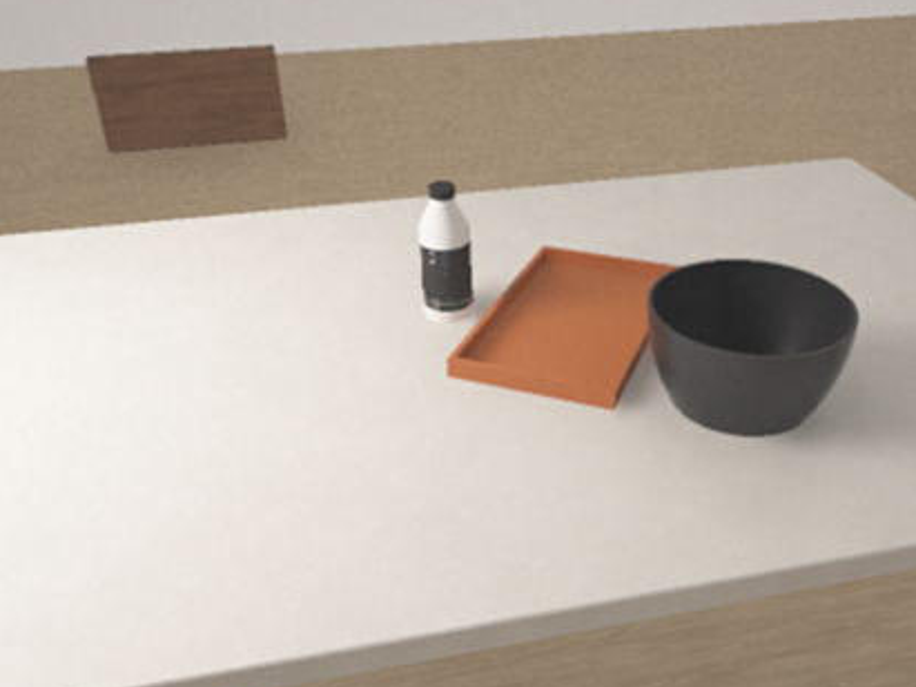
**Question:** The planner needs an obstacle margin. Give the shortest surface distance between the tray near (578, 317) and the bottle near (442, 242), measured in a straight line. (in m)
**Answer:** 0.029 m

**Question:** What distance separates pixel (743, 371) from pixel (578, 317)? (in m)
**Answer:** 0.302 m

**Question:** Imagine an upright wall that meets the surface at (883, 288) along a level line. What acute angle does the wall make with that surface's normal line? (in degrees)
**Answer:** 0 degrees

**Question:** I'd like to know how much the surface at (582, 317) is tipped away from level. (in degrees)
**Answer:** 0 degrees

